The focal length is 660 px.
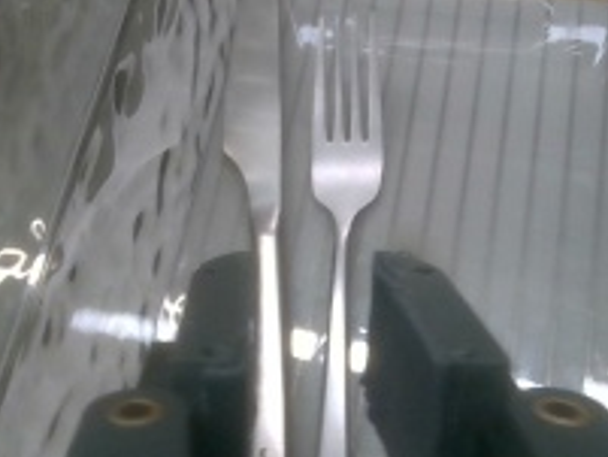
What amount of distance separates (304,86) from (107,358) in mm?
118

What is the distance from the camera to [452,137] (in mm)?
228

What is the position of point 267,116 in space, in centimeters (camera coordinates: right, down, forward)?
(-1.3, -3.9, 23.2)

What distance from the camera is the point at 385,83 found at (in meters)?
0.238

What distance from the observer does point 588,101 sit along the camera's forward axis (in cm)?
22.8

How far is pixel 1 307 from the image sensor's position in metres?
0.200

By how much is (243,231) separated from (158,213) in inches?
1.22

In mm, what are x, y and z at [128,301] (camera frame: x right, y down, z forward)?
(-59, 24, 217)

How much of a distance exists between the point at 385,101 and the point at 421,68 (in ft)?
0.059

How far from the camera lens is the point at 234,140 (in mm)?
231

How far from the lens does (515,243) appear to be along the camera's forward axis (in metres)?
0.212

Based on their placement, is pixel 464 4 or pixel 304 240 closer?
pixel 304 240

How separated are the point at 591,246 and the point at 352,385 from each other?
0.280 ft

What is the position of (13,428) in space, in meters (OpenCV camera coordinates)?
(-0.096, 0.066, 0.206)

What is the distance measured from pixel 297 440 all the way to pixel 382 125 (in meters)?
0.109

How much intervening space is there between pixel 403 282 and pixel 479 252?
0.130m

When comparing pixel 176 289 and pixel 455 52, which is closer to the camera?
pixel 176 289

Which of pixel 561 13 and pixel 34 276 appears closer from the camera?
pixel 34 276

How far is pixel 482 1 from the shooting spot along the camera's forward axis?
0.811ft

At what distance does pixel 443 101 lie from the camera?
0.233 meters

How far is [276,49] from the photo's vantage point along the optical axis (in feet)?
0.796
